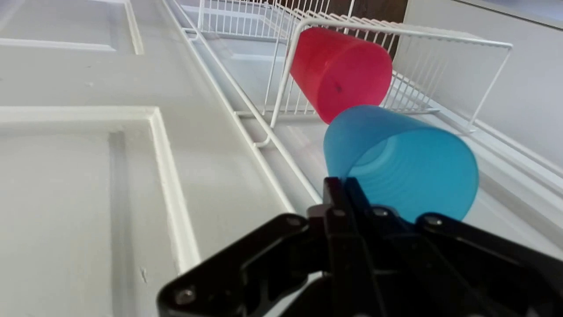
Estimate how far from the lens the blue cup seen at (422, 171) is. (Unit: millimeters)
Roughly 197 millimeters.
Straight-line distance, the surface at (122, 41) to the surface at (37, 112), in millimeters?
Roughly 253 millimeters.
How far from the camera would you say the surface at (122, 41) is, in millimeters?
Roughly 512 millimeters.
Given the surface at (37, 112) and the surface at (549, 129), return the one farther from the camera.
The surface at (549, 129).
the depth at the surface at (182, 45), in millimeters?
Roughly 536 millimeters.
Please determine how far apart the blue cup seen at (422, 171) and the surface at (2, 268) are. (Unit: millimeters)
Roughly 249 millimeters.
